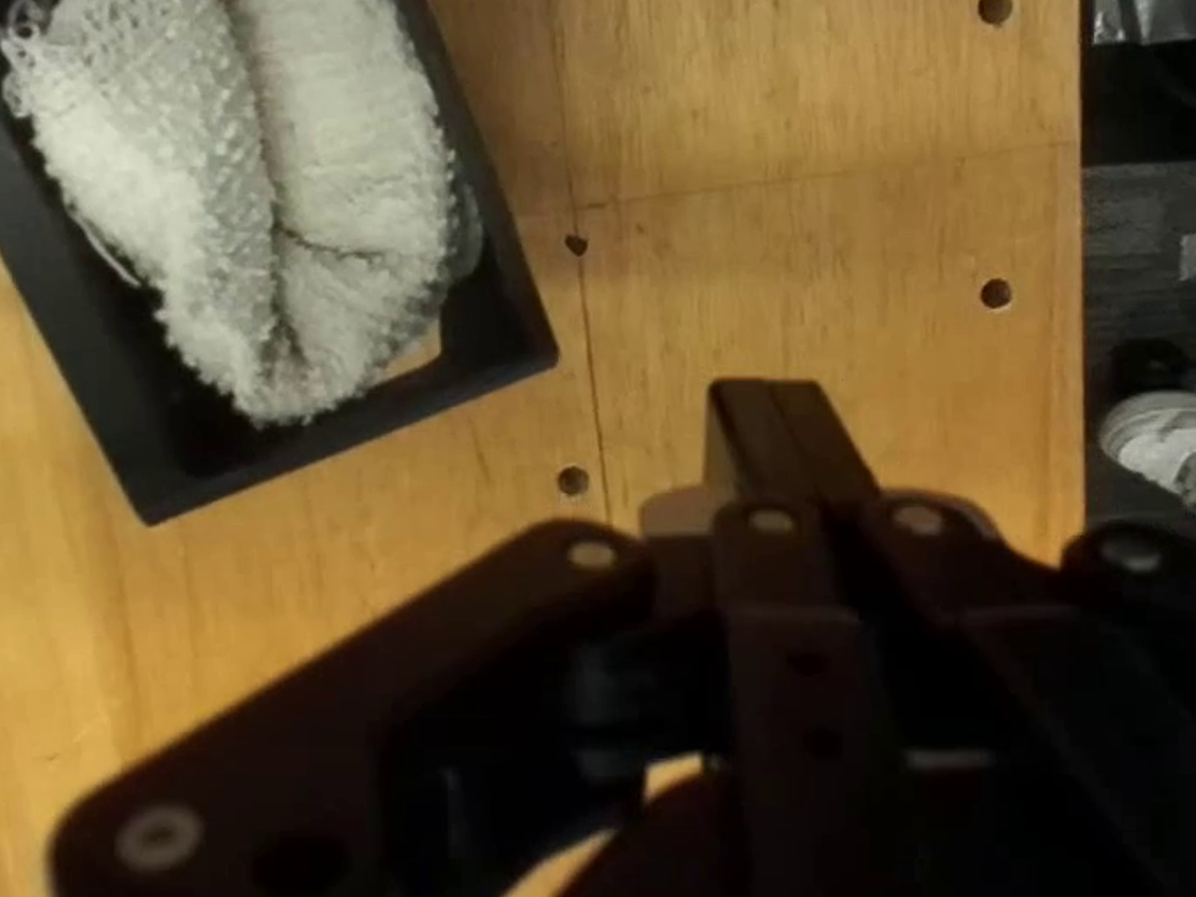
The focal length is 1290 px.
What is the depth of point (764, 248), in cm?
36.1
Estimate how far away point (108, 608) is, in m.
0.373
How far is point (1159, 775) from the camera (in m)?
0.085
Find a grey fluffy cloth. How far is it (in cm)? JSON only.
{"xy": [216, 86], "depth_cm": 21.4}
